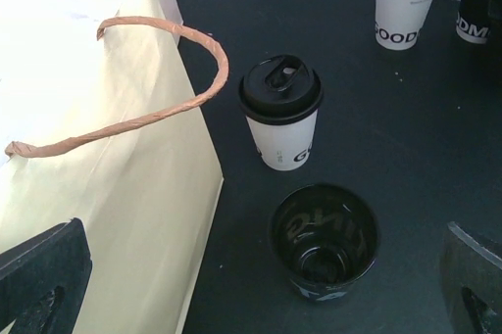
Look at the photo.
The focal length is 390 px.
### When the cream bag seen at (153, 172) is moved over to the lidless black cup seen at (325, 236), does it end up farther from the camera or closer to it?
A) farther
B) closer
A) farther

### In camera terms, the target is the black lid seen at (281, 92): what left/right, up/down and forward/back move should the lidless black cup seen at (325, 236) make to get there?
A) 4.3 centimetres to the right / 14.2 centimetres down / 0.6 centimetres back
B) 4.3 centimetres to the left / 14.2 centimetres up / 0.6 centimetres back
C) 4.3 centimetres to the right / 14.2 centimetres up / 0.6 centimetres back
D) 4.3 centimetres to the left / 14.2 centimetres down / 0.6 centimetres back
B) 4.3 centimetres to the left / 14.2 centimetres up / 0.6 centimetres back

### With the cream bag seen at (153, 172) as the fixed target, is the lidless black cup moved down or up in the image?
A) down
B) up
B) up

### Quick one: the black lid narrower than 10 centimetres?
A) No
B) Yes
B) Yes

